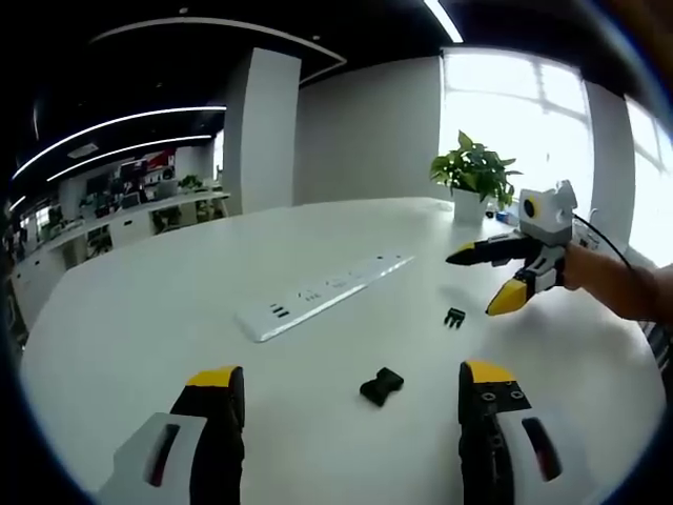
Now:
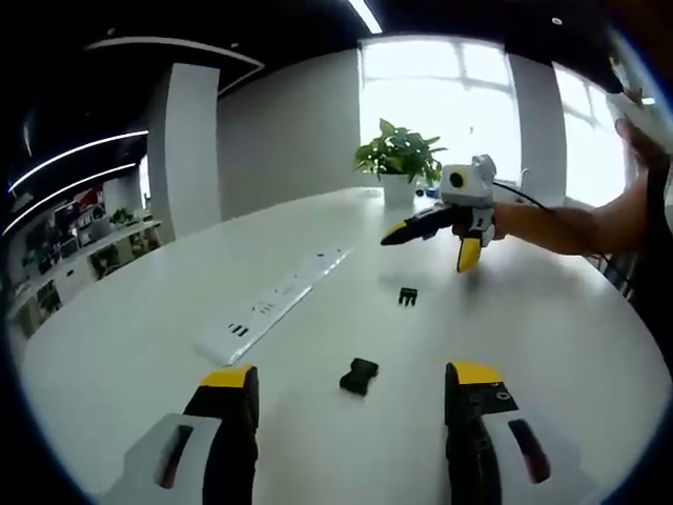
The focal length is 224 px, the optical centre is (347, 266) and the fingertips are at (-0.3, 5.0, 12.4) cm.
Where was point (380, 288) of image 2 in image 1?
[429, 303]
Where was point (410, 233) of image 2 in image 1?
[477, 256]
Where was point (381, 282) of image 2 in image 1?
[432, 297]
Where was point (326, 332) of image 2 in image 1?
[363, 335]
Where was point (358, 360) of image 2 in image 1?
[387, 370]
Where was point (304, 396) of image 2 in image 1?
[323, 396]
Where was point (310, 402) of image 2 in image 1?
[325, 400]
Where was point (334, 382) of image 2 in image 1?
[356, 387]
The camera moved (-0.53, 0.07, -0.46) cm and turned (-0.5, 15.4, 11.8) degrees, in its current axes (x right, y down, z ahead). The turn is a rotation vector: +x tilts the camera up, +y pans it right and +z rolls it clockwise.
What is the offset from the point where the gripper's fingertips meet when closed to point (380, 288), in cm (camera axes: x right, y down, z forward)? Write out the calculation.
Match in image 1: (429, 303)
Lens distortion: small
With the camera's turn undone = (429, 303) rotated by (0.5, -15.4, -11.8) degrees = (371, 288)
Disparity in x = 371 - 380 = -9 px, too small to triangulate
Depth ≈ 27.2 cm
Right of the camera = (x - centre x) * depth / focal length = (380 - 347) * 27.2 / 224 = 4.0 cm
Down from the camera = (y - centre y) * depth / focal length = (288 - 266) * 27.2 / 224 = 2.7 cm
From the fingertips = (right, down, depth) - fingertips = (4.0, 2.7, 27.2) - (-0.3, 5.0, 12.4) = (4.3, -2.3, 14.8) cm
Between the fingers? no
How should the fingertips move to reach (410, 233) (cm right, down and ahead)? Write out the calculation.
Match in image 1: (477, 256)
Lens distortion: too large to triangulate
Depth ≈ 32.1 cm
Right of the camera ≈ 9.4 cm
Down from the camera ≈ -5.0 cm
From the fingertips = (right, down, depth) - fingertips = (9.4, -5.0, 32.1) - (-0.3, 5.0, 12.4) = (9.7, -10.0, 19.7) cm
Between the fingers? no
